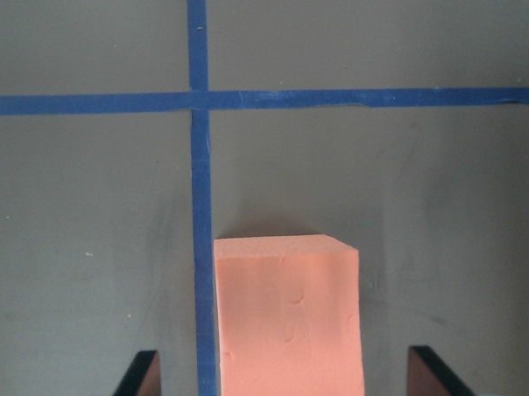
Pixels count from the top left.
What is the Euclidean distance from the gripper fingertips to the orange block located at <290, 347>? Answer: Approximately 0.5 cm.
